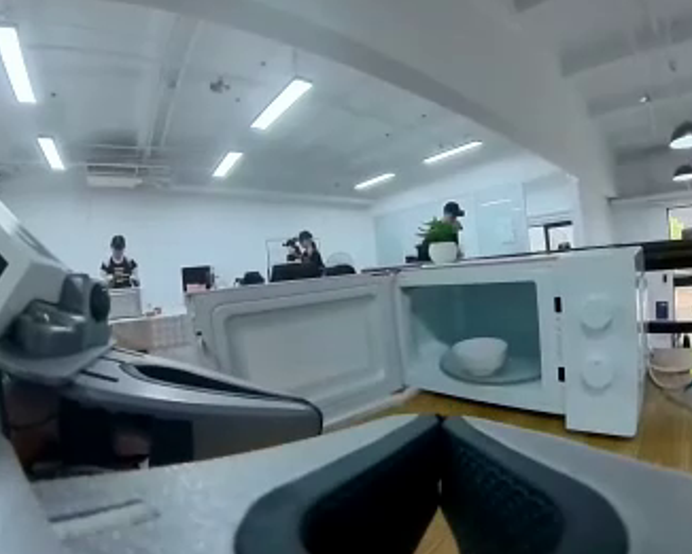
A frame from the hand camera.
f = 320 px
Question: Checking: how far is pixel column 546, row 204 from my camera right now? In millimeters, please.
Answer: 4271 millimeters.

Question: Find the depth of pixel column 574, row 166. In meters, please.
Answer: 3.100 meters.

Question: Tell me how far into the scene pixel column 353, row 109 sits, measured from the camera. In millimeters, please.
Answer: 4026 millimeters.

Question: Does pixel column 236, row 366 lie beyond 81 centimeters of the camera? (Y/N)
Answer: N.

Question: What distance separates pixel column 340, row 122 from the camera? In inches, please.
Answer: 170.9 inches.

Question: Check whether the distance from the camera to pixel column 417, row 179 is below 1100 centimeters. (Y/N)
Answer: Y.

